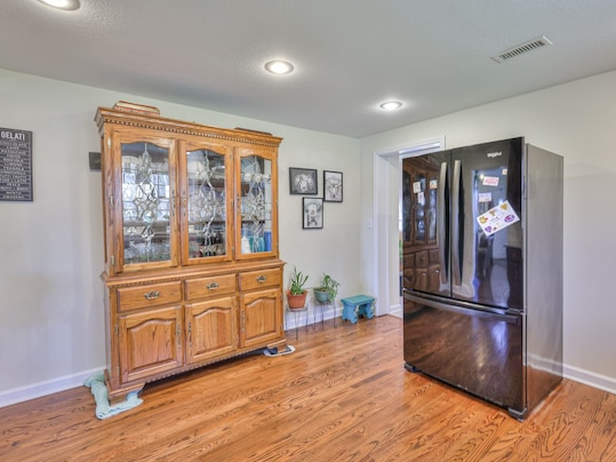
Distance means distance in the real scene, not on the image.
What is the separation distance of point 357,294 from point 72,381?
3.07 metres

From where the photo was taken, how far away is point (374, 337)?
3.53 metres

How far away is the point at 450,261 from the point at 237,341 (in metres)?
1.88

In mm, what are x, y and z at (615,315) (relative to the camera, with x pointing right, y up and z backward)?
(2224, -606, -2296)

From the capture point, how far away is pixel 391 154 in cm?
408

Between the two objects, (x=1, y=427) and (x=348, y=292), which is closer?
(x=1, y=427)

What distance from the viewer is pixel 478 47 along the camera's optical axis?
1.96 meters

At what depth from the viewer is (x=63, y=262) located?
8.45 feet

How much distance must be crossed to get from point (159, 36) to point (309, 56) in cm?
87

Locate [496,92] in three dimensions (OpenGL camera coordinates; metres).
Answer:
(1.58, 1.16, -2.68)

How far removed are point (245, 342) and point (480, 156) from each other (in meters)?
2.39

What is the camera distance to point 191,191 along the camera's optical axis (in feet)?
9.06

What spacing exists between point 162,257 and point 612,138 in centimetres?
345

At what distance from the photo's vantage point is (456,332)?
2362 mm

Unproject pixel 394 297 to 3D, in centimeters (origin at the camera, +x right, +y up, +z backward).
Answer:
(119, -91, -445)

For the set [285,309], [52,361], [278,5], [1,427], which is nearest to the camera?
[278,5]

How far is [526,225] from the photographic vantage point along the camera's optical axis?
2.00m

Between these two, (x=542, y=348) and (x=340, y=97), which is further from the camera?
(x=340, y=97)

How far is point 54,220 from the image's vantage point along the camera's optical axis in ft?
8.33

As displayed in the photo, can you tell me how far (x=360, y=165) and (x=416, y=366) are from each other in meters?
2.64

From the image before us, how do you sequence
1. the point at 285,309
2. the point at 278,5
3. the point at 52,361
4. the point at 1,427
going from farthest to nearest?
1. the point at 285,309
2. the point at 52,361
3. the point at 1,427
4. the point at 278,5

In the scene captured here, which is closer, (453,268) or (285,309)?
(453,268)

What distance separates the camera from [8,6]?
164cm
